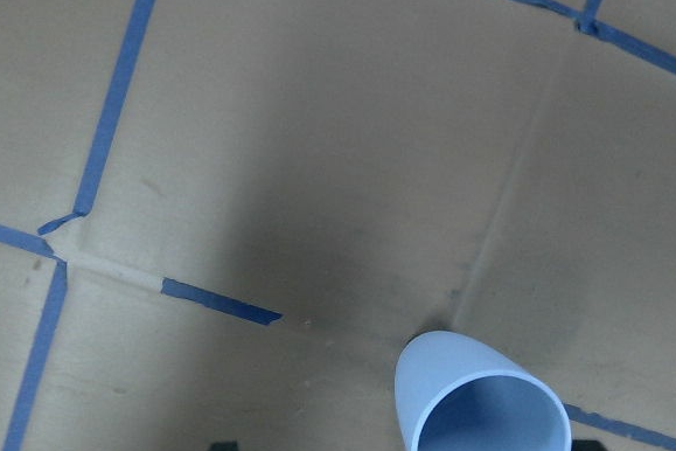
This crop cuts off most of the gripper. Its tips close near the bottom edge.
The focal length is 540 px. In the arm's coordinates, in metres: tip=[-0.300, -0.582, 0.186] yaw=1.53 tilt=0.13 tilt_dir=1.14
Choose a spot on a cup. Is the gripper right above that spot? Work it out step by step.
Cup: pixel (486, 430)
Spot straight below the gripper: (350, 297)
Offset right in the picture ≈ 0.077 m
Offset up in the picture ≈ -0.076 m
Picture right, in the arm's axes = (cos(yaw), sin(yaw)) = (cos(1.53), sin(1.53)) = (0.041, 0.999)
Picture up, in the arm's axes = (-sin(yaw), cos(yaw)) = (-0.999, 0.041)
Move = offset right × picture right + offset up × picture up = 0.077 × (0.041, 0.999) + (-0.076) × (-0.999, 0.041) = (0.079, 0.074) m
Target = tip + move = (-0.300, -0.582) + (0.079, 0.074) = (-0.221, -0.508) m
Distance to move = √(0.079² + 0.074²) = 0.108 m
Lined up (within 0.02 m)? 0.108 ≥ 0.02, so no
